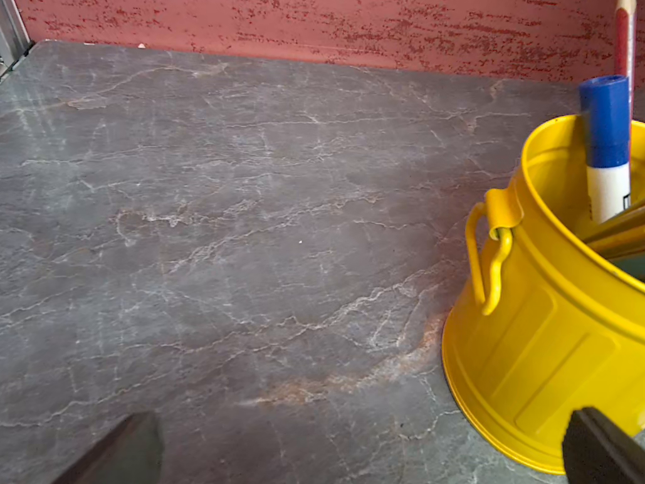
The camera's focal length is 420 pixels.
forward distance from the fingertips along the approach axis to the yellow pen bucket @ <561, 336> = 0.042 m
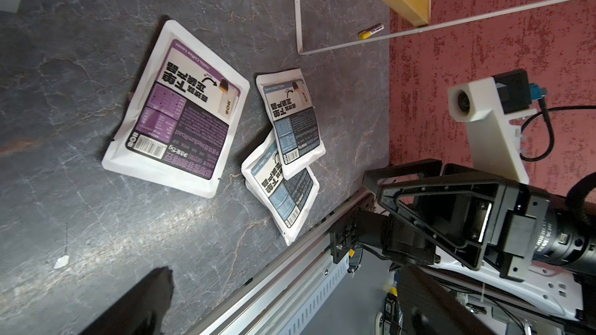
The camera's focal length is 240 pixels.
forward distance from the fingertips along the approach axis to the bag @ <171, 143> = 0.114 m
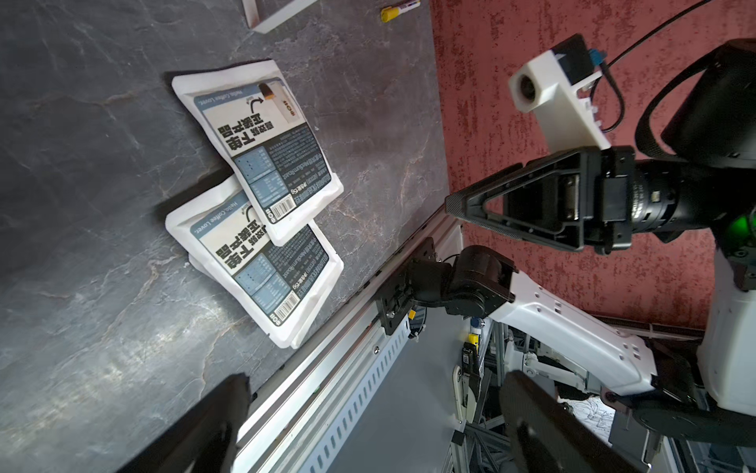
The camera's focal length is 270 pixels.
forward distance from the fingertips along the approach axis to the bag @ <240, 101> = 0.156 m
